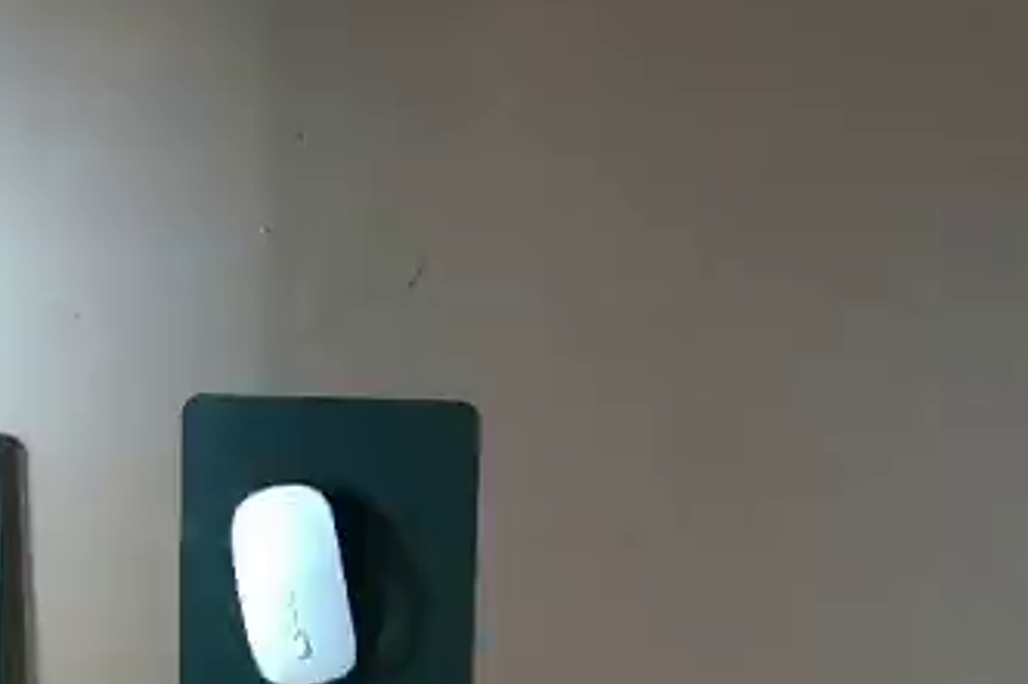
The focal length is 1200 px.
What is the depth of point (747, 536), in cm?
67.5
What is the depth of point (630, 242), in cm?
66.4
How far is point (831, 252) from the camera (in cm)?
66.8
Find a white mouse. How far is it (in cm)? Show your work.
Location: (292, 592)
Opposite edges: (241, 595), (345, 577)
Size in pixels = √((345 − 241)² + (595 − 577)²) = 106 px
Actual size ≈ 5.6 cm
Depth = focal length × actual size / size in pixels = 1200 × 5.6 / 106 = 63.4 cm
